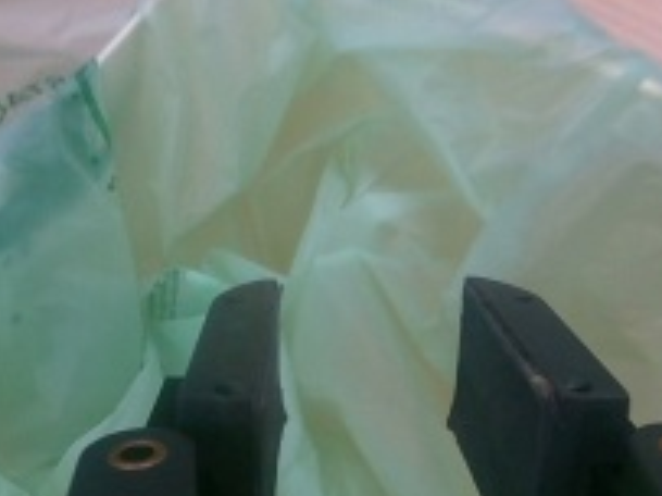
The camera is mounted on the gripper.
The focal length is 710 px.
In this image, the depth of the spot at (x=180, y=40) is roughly 16 cm.
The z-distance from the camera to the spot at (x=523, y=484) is 8 cm.
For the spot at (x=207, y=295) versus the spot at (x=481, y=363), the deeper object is the spot at (x=207, y=295).
